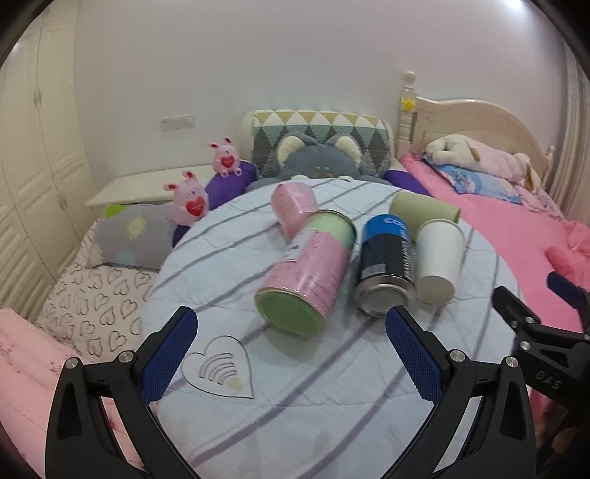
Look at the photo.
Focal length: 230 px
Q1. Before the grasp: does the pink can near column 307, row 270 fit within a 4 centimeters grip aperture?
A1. No.

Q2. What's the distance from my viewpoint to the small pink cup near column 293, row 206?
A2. 29.2 centimeters.

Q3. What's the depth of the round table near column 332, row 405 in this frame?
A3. 14.6 centimeters.

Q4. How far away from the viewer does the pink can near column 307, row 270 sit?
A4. 18.5 centimeters.

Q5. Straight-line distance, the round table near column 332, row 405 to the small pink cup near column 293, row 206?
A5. 23.3 centimeters.

